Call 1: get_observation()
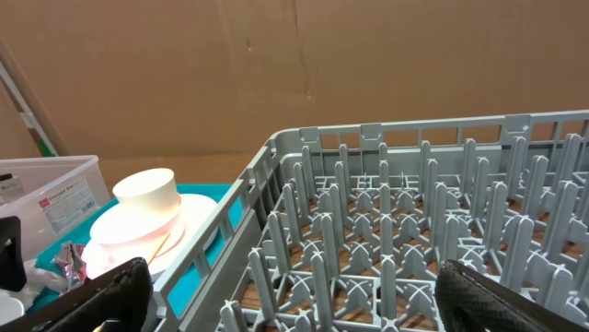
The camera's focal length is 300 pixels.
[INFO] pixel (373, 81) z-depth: 21.6 inches
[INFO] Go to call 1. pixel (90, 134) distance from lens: 32.2 inches
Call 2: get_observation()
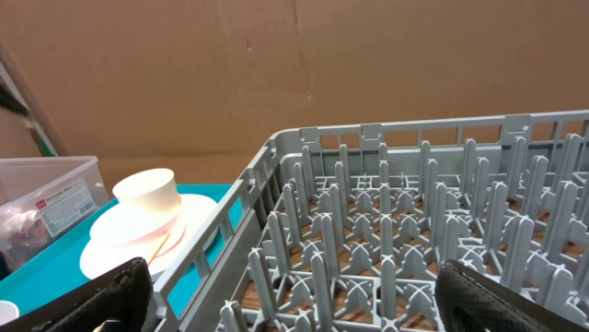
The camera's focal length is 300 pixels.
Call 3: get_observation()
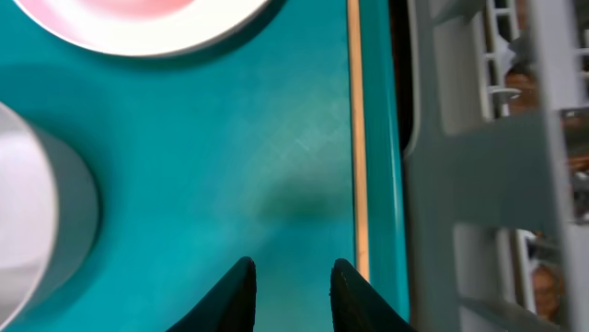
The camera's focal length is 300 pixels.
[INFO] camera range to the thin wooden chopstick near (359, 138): 6.8 inches
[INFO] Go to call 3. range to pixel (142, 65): 7.2 inches
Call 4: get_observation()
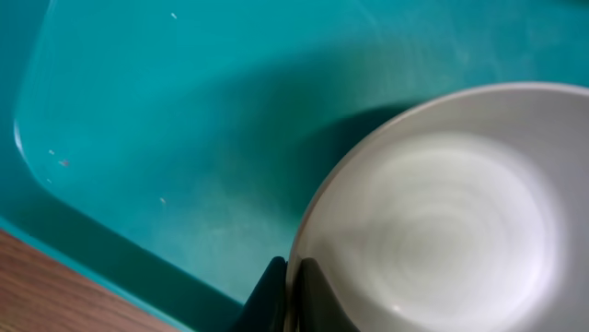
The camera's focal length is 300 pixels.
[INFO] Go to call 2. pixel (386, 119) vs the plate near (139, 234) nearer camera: The plate near (139, 234)
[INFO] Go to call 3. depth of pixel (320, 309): 6.5 inches
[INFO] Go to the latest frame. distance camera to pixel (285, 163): 4.8 inches
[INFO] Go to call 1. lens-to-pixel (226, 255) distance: 11.7 inches
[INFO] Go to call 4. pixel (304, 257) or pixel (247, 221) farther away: Pixel (247, 221)
